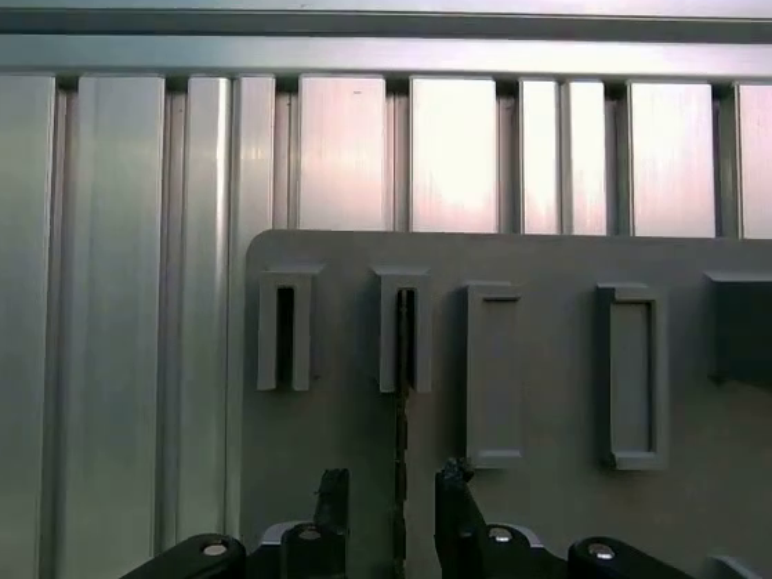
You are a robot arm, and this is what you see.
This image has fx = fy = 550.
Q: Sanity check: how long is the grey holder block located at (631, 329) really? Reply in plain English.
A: Roughly 5.9 cm.
